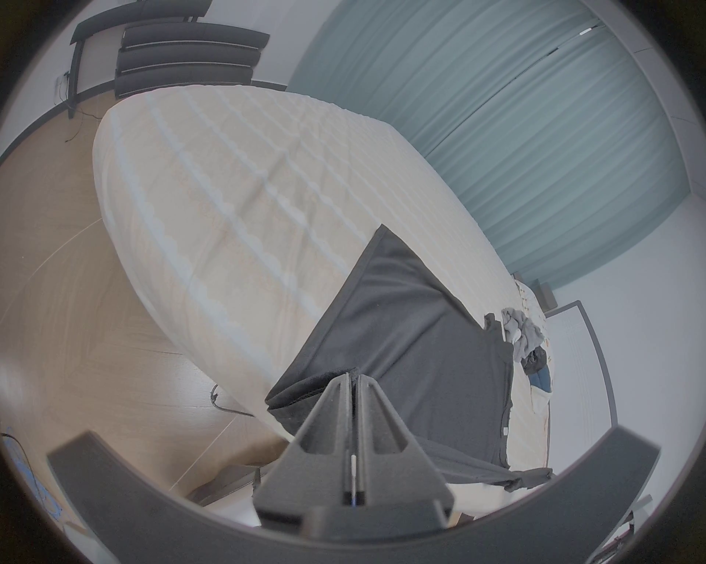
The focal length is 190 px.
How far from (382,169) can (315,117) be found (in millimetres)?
252

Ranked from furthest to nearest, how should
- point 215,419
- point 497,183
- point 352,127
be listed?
point 497,183 → point 352,127 → point 215,419

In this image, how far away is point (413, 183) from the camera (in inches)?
24.28

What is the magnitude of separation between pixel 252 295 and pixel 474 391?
41.9 cm

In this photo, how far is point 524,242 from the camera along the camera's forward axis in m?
1.32

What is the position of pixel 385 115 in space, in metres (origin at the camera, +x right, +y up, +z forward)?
(0.285, 1.448, 1.303)

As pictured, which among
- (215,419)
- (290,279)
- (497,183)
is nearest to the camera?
(290,279)

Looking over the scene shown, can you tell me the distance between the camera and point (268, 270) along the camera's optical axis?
19.1 centimetres

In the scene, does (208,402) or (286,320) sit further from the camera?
(208,402)

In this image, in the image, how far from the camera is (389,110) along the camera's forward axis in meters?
1.26

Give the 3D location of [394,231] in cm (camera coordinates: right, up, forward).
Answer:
(8.6, 10.3, 37.5)

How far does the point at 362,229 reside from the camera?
315mm

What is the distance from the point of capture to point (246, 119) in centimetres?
26.5

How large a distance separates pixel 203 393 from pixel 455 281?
72.0 centimetres

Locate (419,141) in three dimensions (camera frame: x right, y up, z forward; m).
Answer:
(0.548, 1.165, 1.301)

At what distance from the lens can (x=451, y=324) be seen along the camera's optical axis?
344mm

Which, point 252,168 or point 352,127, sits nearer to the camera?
point 252,168

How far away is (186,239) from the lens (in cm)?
15.0

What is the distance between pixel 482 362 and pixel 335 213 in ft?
1.47

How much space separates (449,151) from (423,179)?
88.8 centimetres

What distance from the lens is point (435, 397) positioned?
0.24 meters

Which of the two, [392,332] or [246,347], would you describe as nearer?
[246,347]

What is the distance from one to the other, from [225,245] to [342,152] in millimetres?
379
